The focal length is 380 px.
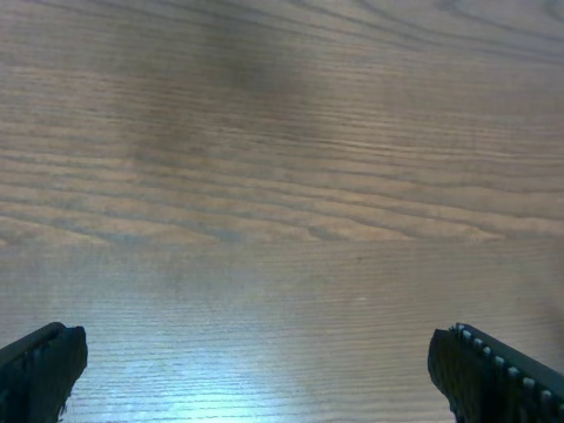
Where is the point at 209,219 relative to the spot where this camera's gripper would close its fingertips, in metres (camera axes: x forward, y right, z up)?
(0.223, -0.055, 0.027)

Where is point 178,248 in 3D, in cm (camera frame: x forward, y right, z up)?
(30.9, -8.6, -3.0)

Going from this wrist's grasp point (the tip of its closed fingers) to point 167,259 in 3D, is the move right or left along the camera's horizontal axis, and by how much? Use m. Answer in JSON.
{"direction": "left", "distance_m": 0.087}

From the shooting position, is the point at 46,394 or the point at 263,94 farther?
the point at 263,94

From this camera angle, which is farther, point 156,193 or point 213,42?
point 213,42

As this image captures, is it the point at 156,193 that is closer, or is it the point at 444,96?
the point at 156,193

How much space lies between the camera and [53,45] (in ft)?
0.972

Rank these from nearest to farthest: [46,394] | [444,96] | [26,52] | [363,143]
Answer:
[46,394] → [26,52] → [363,143] → [444,96]

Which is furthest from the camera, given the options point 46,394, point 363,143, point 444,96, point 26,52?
point 444,96

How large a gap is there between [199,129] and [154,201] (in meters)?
0.072

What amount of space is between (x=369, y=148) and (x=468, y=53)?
0.526 feet

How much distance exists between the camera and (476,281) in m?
0.383

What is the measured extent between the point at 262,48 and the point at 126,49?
4.66 inches

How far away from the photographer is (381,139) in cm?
37.0

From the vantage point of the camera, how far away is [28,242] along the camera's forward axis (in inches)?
10.97

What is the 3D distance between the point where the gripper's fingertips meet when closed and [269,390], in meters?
0.252

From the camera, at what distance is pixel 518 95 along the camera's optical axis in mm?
421

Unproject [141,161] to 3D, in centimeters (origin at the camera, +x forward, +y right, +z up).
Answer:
(30.7, -11.6, 4.1)

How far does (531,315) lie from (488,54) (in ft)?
0.900

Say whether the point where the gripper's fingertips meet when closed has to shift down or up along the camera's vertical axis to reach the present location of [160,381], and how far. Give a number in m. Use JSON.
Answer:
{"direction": "down", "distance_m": 0.101}

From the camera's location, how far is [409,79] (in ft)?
1.264

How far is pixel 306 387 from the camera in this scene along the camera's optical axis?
32.7 cm

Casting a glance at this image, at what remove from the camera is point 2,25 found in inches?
11.32

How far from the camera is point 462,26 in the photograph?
40.9 centimetres

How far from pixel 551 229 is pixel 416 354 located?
20.3 cm

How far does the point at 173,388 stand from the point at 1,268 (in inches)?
6.29

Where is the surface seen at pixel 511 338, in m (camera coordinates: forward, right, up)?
(0.389, 0.227, -0.126)
